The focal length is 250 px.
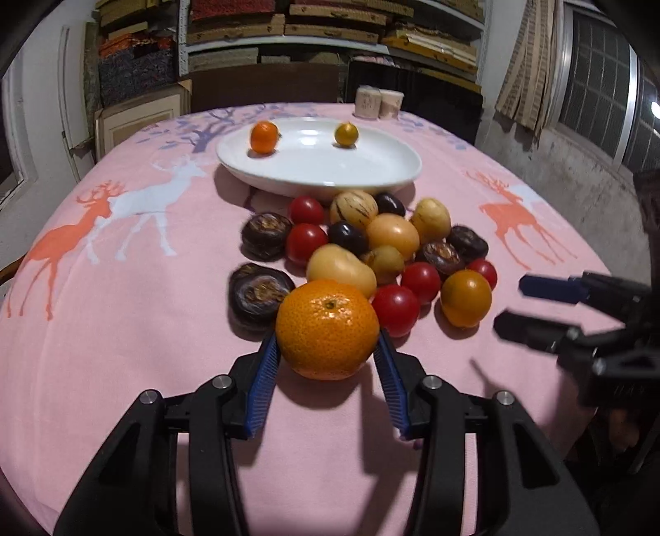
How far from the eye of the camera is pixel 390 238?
0.18 meters

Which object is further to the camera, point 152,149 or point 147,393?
point 152,149

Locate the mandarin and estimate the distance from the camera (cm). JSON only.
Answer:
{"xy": [327, 329], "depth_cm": 9.8}

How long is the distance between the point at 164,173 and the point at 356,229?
0.918 ft

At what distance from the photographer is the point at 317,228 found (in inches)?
7.04

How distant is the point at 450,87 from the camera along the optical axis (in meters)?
1.15

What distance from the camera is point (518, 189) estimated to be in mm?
365

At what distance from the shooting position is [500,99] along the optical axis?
1071mm

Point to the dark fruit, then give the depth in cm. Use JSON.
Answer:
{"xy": [259, 298], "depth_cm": 13.8}

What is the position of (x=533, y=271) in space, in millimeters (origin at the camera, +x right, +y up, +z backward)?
(229, 0, -211)

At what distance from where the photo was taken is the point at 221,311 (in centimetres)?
15.1

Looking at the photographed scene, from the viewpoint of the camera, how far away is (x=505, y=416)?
0.172 ft

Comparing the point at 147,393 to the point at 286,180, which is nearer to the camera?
the point at 147,393

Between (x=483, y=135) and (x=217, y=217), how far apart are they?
1973 millimetres

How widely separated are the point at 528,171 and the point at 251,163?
1.69 m

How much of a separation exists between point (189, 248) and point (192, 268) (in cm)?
2.4

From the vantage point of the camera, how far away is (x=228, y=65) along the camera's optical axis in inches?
38.37

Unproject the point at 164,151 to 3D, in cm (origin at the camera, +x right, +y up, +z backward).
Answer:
(-28.1, 20.8, -33.8)

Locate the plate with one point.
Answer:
[318, 177]

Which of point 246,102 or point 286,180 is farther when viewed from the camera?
point 246,102
